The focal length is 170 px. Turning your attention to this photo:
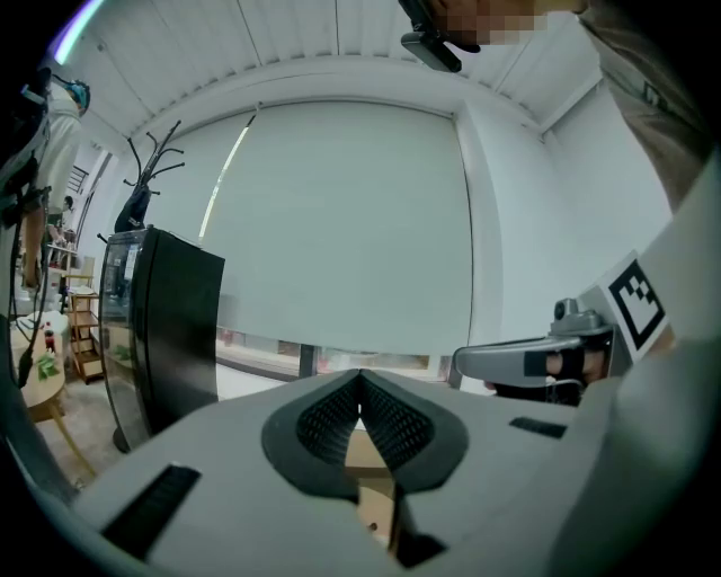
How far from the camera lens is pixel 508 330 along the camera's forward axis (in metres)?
0.67

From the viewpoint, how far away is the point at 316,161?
0.92m

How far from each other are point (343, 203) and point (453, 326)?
92.9 centimetres

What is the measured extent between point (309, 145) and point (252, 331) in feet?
4.08

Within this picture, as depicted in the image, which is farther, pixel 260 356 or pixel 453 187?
pixel 260 356

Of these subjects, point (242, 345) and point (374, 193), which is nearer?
point (374, 193)

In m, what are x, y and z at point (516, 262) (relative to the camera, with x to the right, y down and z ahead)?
(0.814, -0.137, 0.700)

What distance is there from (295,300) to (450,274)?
2.801ft

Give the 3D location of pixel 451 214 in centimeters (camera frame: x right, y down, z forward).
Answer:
(55.1, -45.0, 92.0)

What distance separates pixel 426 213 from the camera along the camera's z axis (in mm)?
913

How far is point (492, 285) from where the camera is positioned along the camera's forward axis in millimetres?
752

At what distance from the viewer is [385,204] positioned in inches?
35.76

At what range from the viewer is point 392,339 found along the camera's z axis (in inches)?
33.49

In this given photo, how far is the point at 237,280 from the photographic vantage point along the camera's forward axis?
2.788 ft

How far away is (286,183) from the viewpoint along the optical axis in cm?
90.4

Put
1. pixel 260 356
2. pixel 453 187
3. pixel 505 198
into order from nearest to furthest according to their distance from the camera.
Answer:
pixel 505 198 < pixel 453 187 < pixel 260 356

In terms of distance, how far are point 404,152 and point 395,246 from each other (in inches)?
27.55

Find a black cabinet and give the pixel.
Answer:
[158, 326]
